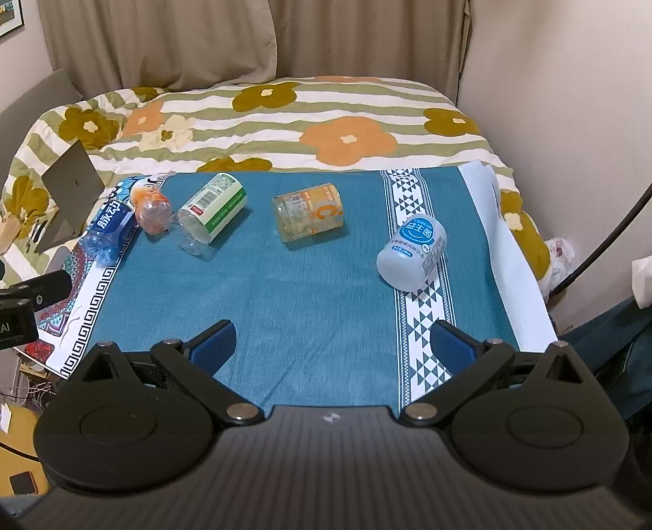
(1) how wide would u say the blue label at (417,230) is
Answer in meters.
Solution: 0.04 m.
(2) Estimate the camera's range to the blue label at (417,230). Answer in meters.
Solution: 0.33 m.
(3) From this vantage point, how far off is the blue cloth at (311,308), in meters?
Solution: 0.34 m.
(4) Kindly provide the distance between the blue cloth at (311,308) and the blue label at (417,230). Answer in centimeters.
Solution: 15 cm.
